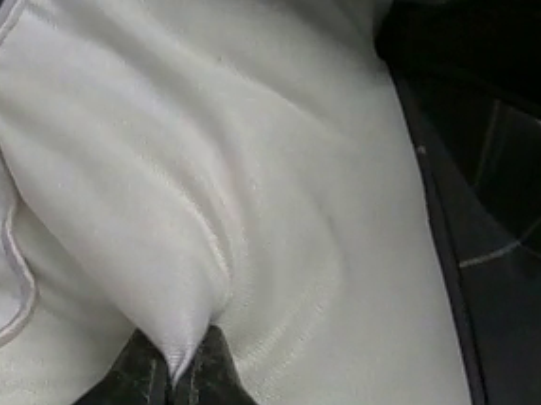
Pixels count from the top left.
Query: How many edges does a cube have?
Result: A cube has twelve edges.
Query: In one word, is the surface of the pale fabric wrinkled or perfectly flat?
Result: Wrinkled
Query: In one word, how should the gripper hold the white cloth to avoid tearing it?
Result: Gently
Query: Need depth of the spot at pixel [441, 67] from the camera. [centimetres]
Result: 19.2 cm
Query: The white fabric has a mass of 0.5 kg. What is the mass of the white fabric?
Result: 0.5 kg
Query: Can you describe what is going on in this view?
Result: Dark gripper fingers at the bottom edge are pinching a piece of whitish fabric, pulling it into folds. The fabric fills most of the view, with a pale cord or raised edge at the left. A dark area with a few light lines is visible on the right.
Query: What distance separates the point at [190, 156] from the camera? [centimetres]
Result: 15.3 cm
